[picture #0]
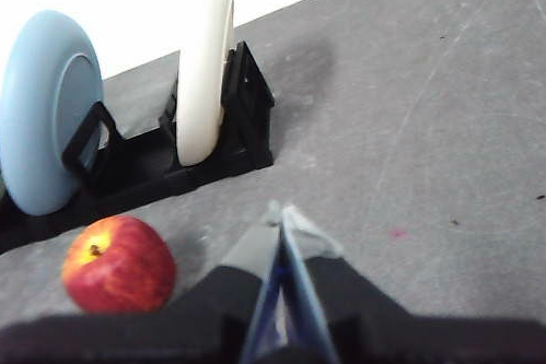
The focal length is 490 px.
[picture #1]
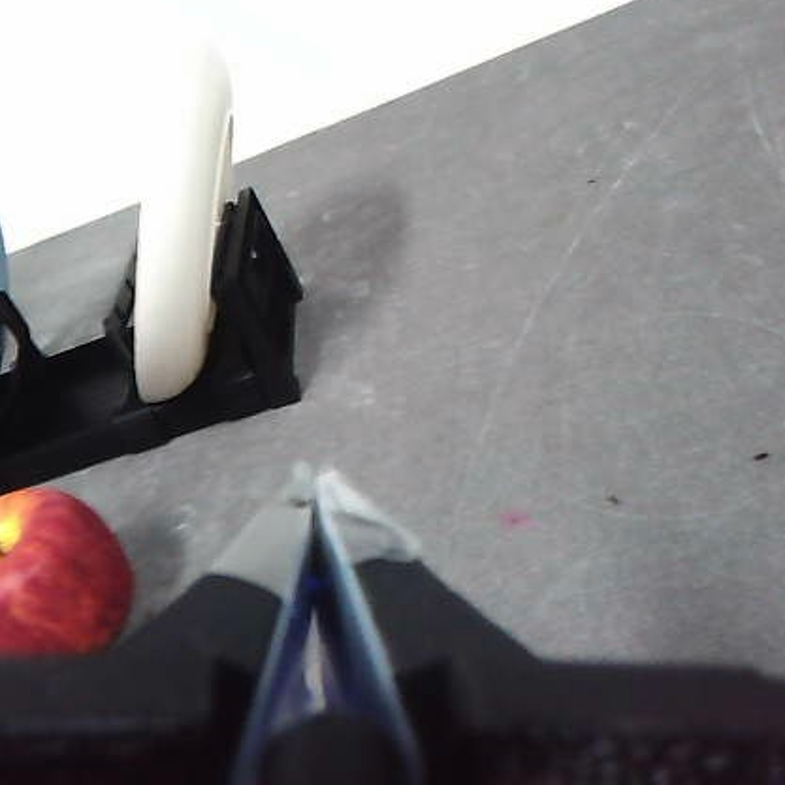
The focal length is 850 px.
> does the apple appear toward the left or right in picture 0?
left
